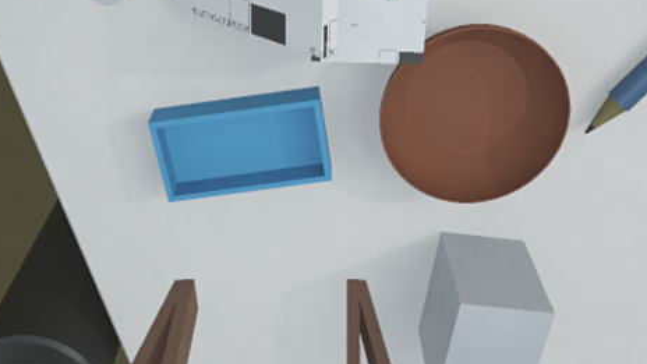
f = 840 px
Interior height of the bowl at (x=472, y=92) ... 29 mm
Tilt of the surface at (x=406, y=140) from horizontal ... 46 deg
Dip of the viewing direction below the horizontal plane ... 62 deg
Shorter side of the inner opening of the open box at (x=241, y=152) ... 43 mm
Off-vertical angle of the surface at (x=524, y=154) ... 34 deg
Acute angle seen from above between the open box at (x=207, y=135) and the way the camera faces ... 83 deg
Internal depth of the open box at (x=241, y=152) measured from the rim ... 17 mm
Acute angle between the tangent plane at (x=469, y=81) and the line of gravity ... 90 deg
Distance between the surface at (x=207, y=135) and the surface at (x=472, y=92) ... 154 mm
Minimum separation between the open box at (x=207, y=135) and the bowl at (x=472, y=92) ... 31 mm
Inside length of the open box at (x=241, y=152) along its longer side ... 88 mm
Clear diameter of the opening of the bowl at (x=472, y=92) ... 102 mm
